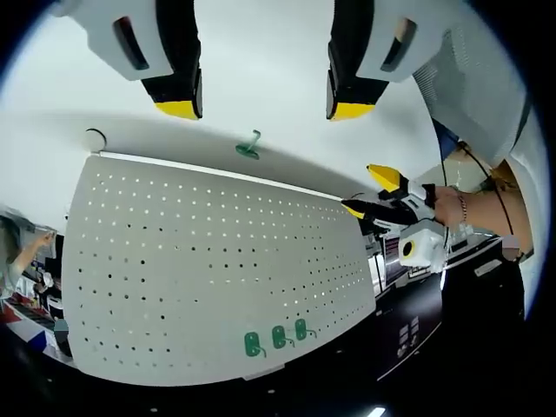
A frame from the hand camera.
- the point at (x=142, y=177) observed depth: 25 cm
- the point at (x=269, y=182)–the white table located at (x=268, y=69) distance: 25 cm
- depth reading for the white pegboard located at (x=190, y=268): 24 cm
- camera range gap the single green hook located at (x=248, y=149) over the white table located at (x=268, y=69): 12 cm
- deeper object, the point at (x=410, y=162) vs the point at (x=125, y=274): the point at (x=410, y=162)
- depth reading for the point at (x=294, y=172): 39 cm
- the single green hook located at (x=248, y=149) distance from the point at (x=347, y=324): 45 cm
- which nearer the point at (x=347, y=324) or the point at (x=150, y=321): the point at (x=150, y=321)
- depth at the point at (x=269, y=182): 40 cm
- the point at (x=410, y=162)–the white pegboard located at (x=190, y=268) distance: 58 cm
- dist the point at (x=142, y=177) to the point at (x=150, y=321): 22 cm
